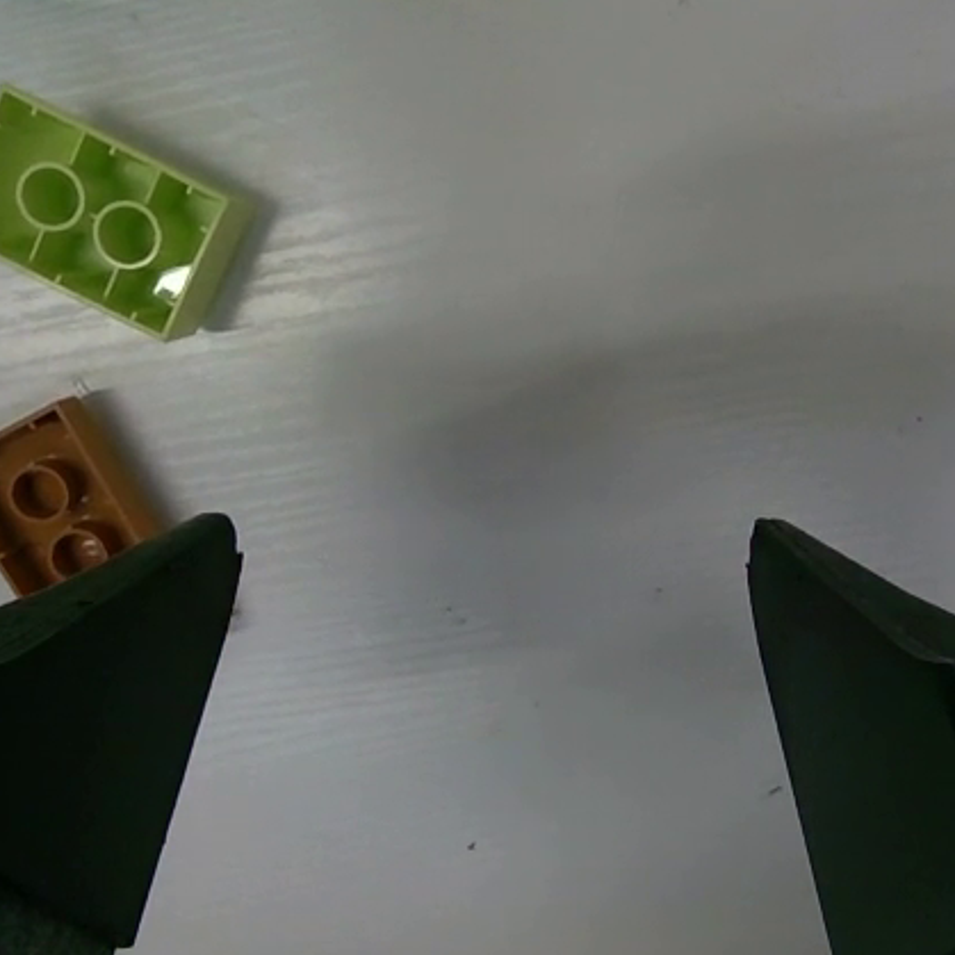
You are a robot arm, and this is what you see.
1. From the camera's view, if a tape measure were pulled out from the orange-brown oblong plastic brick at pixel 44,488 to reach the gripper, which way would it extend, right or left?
Right.
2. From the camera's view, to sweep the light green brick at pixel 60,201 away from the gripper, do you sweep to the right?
No.
